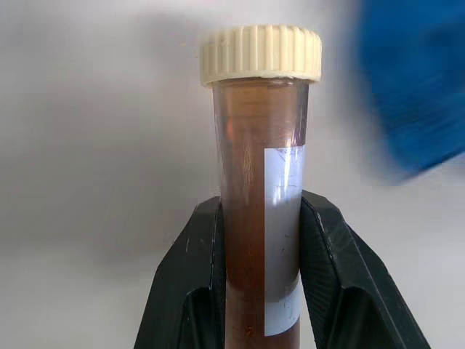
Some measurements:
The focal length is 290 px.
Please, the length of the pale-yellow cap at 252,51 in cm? Around 3.2 cm
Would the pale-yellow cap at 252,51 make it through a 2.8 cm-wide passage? Yep
